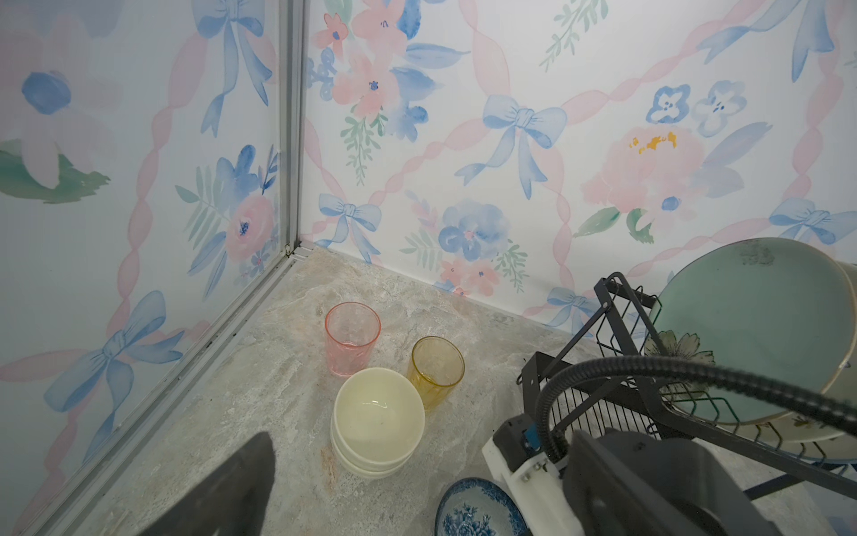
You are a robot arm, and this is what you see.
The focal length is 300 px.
Distance the end effector must still advance to draw even with the blue-patterned white bowl at pixel (477, 510)?
A) 8.7cm
B) 27.6cm
C) 49.0cm
D) 15.5cm
D
Which side would I find the blue-patterned white bowl at pixel (477, 510) on relative to my fingers, left or right?
A) left
B) right
B
Which of the mint-green plate at pixel (763, 296) and the pink tumbler at pixel (346, 352) is closer to the fingertips of the robot arm?
A) the mint-green plate
B) the pink tumbler
B
